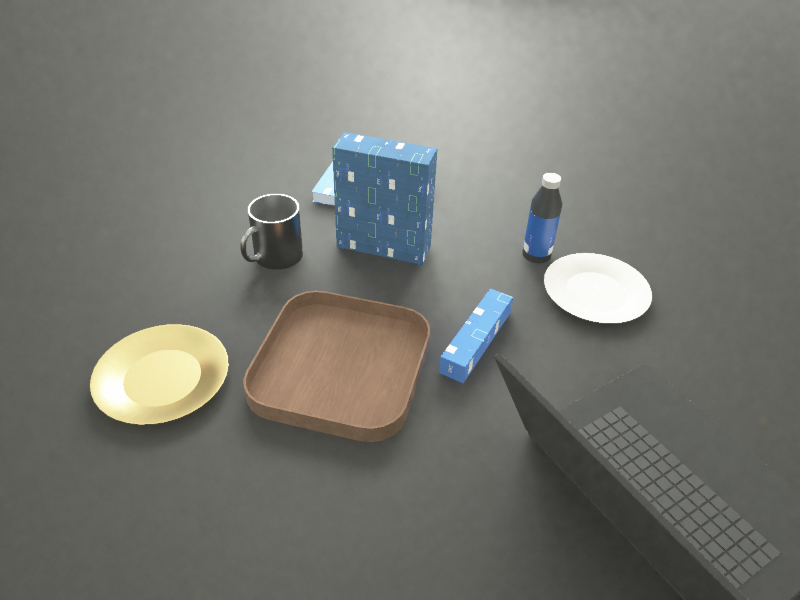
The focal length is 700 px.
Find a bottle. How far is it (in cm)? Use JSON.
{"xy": [543, 220], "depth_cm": 119.2}
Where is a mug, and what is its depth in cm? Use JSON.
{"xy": [274, 237], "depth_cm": 117.6}
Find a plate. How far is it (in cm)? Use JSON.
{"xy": [159, 374], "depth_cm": 103.2}
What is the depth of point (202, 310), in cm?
114.2
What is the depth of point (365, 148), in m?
1.136
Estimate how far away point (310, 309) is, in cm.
114.6
